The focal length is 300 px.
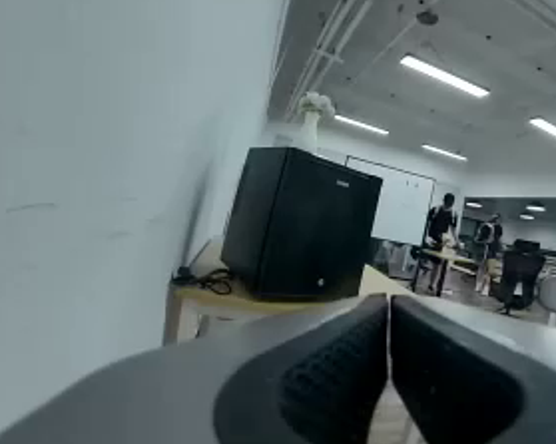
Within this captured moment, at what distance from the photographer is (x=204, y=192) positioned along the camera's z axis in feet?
4.039

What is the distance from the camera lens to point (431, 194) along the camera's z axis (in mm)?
3640

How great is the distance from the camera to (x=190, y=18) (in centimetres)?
45.5

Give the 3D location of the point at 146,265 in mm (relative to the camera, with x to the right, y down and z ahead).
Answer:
(-283, 98, 685)

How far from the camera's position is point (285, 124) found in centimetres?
571.9

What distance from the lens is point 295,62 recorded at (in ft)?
13.239

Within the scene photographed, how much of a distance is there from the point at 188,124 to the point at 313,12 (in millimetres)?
3299

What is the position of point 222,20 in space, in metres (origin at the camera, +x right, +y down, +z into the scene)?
(-0.160, -0.455, 0.632)

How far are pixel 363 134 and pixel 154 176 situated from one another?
531.9 centimetres

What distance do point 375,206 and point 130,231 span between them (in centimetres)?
85.5

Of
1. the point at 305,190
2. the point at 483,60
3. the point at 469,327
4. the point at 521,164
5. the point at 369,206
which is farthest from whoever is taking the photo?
the point at 521,164

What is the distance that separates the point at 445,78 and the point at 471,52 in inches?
38.34

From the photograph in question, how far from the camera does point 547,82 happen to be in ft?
9.482

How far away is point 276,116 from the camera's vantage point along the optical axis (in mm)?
5601

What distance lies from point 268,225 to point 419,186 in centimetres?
328.2

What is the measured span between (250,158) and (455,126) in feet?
17.183

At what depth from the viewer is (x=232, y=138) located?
5.160 ft

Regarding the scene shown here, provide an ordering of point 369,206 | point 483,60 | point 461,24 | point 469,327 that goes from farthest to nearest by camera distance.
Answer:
1. point 483,60
2. point 461,24
3. point 369,206
4. point 469,327

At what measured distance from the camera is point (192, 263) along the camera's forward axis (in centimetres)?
129.4

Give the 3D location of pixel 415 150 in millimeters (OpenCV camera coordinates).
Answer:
(2548, -1311, 5155)

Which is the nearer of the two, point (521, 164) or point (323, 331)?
point (323, 331)

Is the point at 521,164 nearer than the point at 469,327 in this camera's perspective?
No

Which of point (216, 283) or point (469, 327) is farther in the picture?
point (216, 283)
